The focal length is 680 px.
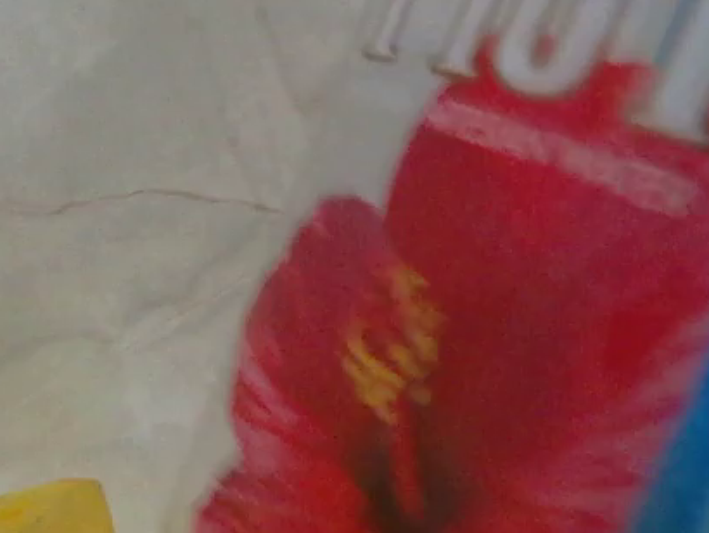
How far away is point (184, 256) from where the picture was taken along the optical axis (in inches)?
3.80

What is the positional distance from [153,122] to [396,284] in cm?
3.8

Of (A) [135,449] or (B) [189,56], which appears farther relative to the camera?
(A) [135,449]

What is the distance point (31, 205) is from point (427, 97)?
53mm

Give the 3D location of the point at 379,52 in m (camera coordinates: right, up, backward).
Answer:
(0.003, 0.028, -0.090)

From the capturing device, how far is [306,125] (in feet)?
0.303

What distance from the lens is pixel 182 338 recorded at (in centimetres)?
10.1

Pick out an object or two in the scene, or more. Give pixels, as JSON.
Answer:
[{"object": "flower bottle", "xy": [514, 360]}]

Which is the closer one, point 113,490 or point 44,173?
point 44,173

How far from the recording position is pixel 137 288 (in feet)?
0.318

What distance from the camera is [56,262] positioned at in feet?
0.306

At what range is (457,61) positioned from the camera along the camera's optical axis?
0.087 m

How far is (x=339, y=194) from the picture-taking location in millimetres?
91

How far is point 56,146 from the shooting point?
87 mm

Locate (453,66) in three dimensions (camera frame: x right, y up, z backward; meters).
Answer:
(0.013, 0.026, -0.087)

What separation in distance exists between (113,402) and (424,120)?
61mm

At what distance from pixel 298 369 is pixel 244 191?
0.083ft
